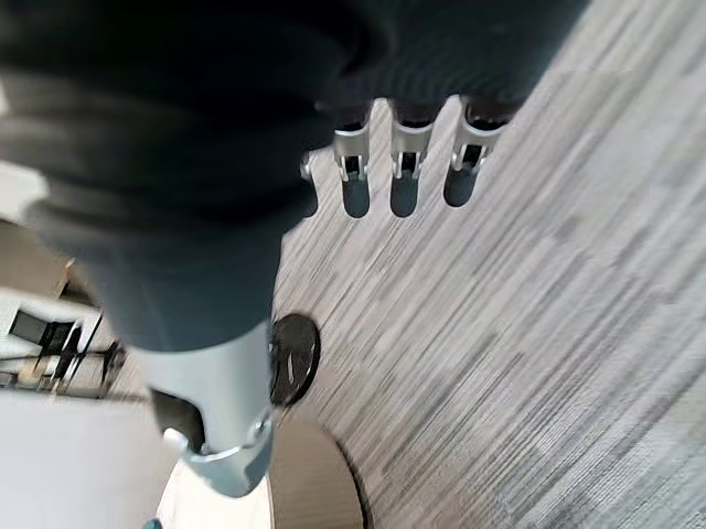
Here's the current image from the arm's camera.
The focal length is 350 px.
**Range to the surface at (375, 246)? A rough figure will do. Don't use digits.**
thirty-nine inches

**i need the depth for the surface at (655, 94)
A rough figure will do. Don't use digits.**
twenty-four inches

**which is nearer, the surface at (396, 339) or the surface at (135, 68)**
the surface at (135, 68)

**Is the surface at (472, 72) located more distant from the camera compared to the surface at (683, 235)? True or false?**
false

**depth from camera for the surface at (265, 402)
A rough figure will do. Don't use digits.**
three inches

